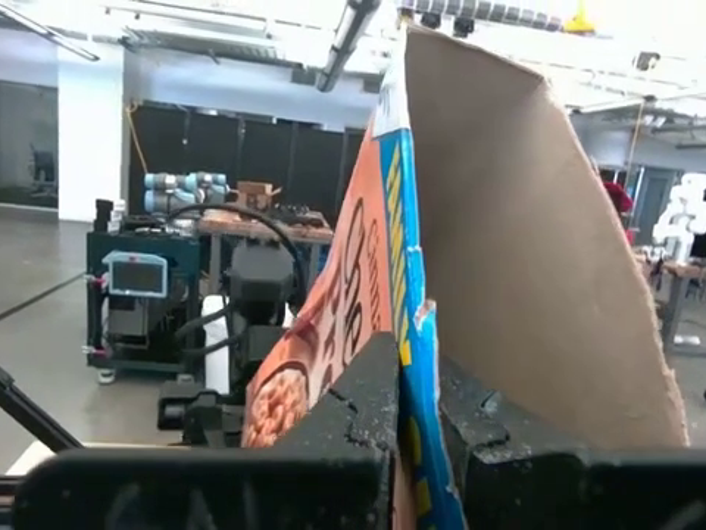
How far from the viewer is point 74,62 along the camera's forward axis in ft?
15.503

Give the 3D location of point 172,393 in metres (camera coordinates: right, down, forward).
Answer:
(-0.158, 0.113, 0.410)

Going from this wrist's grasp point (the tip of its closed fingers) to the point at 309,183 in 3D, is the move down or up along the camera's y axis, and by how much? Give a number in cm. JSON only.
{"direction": "up", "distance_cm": 80.8}

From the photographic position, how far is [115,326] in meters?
2.696

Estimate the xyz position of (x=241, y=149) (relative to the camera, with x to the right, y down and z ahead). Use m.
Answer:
(-1.042, -1.083, 4.431)

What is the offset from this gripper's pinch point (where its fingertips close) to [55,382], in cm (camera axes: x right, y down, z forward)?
(-164.5, 62.4, 244.3)

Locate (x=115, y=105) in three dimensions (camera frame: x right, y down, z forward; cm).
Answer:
(-246.0, -165.2, 484.0)

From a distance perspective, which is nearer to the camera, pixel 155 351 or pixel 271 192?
pixel 155 351

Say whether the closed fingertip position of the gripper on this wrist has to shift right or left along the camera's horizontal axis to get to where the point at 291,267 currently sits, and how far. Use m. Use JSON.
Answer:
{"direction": "left", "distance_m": 0.071}

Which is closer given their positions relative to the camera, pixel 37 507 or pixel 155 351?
pixel 37 507

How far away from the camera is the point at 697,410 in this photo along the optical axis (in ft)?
10.270

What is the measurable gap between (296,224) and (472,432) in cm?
296.2

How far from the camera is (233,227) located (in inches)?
104.04

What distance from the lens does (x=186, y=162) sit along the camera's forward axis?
14.381ft

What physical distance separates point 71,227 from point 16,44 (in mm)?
1827

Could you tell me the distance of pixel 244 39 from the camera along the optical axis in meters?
4.458

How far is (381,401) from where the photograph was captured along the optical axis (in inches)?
2.76

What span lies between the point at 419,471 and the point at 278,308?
0.396 meters

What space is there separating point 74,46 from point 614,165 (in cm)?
564.1

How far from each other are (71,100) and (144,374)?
3507 mm

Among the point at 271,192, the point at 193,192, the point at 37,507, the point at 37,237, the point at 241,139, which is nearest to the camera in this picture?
the point at 37,507

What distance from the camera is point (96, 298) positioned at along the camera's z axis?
2642 mm

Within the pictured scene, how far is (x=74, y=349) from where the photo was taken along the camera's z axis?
2.956m

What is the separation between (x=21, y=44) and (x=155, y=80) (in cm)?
126.2

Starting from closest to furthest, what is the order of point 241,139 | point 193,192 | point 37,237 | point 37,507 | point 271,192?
point 37,507, point 193,192, point 271,192, point 241,139, point 37,237

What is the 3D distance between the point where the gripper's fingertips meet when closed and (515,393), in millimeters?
67
